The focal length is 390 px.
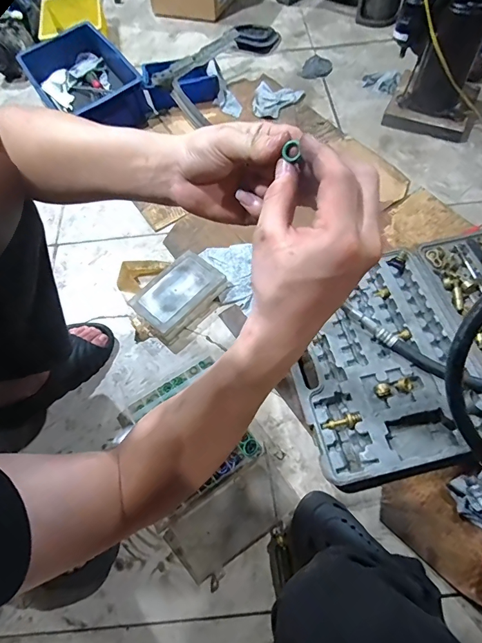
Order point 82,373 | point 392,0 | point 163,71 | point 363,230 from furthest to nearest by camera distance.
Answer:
point 392,0, point 163,71, point 82,373, point 363,230

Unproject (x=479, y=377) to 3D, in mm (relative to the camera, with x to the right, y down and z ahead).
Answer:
(457, 107, 748)

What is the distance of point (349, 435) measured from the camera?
726mm

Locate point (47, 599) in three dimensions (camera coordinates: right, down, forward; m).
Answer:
(-0.321, 0.461, 0.648)

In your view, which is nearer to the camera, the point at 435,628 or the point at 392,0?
the point at 435,628

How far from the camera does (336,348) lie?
80.5cm

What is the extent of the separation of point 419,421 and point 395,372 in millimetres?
99

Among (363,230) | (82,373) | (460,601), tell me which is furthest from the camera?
(82,373)

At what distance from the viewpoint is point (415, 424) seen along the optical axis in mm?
743

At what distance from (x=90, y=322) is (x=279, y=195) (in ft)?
2.37

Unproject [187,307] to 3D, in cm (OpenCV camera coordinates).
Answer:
(-11.9, -3.2, 86.4)

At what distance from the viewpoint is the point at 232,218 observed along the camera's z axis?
0.35m

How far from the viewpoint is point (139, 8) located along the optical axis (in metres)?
1.69

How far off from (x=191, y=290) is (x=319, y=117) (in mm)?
765

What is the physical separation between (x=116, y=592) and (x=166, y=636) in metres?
0.11

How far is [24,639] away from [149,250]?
805 millimetres

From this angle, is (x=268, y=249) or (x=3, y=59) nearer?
(x=268, y=249)

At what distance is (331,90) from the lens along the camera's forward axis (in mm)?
1304

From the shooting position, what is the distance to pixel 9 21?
1.40m

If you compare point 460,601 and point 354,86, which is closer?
point 460,601

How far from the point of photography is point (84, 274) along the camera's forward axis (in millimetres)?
980

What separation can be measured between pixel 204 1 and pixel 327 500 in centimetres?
184.9

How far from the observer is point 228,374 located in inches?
11.58
